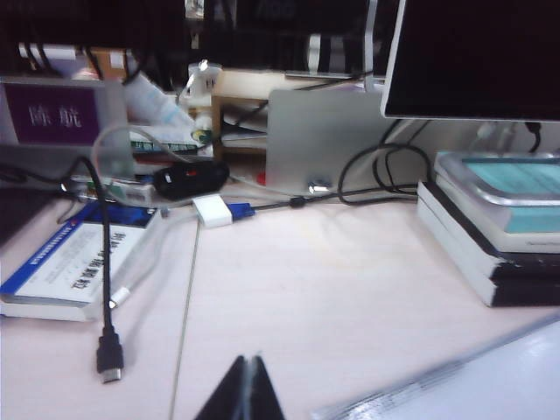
Estimate the camera's range to the spot at pixel (367, 173). In centimeters, please.
That's 62.1 centimetres.

please estimate depth for the spot at pixel (202, 402)
In centimeters, please.
30.6 centimetres, roughly.

quick check: the spot at pixel (426, 368) or the spot at pixel (139, 188) closer to cam?
Pretty sure it's the spot at pixel (426, 368).

